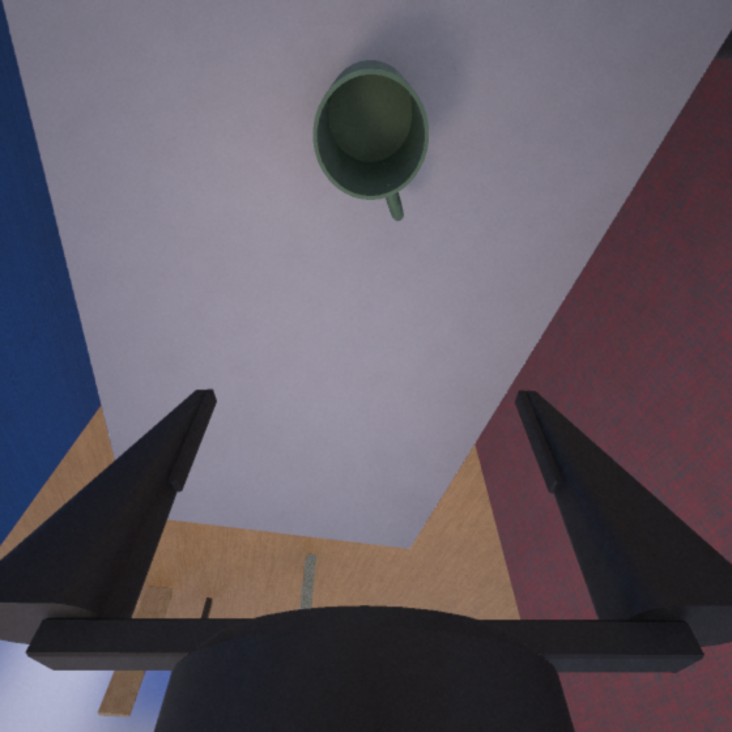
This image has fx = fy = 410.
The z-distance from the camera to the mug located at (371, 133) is 39.1 cm.
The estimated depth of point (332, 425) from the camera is 65.6 cm.
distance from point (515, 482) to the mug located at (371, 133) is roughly 84.5 cm
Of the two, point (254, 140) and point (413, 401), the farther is point (413, 401).
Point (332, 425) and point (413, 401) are 13.7 cm apart.
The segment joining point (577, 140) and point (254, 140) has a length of 31.5 cm.
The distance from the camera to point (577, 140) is 39.8 cm.
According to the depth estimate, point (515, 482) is 97.3 cm from the camera.
